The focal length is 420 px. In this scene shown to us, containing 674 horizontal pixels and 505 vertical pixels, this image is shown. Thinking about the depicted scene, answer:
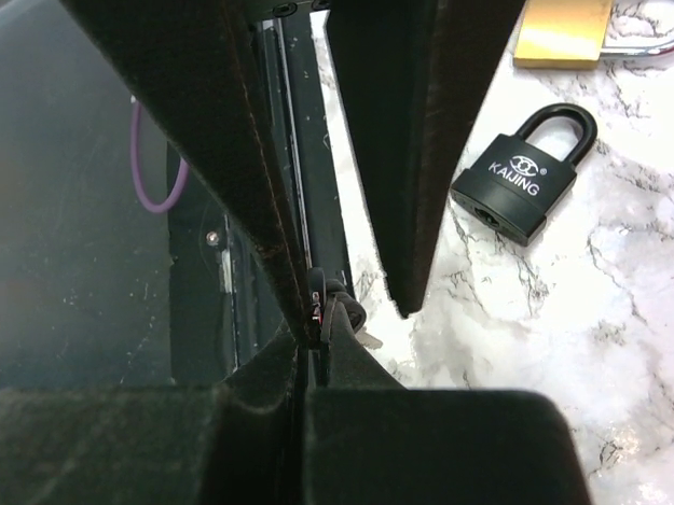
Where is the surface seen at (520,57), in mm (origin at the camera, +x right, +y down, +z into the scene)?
(120, -127, 274)

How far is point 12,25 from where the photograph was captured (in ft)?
1.968

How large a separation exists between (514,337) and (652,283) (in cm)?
7.7

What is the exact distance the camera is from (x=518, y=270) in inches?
10.03

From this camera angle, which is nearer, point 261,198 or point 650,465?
point 261,198

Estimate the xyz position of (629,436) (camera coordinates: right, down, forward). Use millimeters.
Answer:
(149, 94, 213)

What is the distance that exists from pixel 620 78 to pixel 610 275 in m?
0.126

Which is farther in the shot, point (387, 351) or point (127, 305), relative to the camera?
point (127, 305)

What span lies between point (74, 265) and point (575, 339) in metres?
0.431

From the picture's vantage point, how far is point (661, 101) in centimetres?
24.7

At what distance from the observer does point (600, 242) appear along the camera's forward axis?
24.1cm

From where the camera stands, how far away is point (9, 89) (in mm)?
557

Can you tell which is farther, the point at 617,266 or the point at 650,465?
the point at 617,266

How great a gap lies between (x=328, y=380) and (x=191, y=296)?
0.950 feet

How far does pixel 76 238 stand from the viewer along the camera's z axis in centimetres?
42.3

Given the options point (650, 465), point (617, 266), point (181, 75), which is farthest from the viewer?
point (617, 266)

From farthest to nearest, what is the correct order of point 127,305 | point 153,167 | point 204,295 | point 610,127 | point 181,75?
1. point 153,167
2. point 127,305
3. point 204,295
4. point 610,127
5. point 181,75

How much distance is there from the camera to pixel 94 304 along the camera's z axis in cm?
38.7

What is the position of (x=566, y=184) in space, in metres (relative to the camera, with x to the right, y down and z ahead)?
(0.130, -0.038, 0.237)

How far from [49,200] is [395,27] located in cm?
50.8

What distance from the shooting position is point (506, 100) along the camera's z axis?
0.285m

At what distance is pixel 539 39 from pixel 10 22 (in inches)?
28.10

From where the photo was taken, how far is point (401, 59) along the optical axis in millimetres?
67
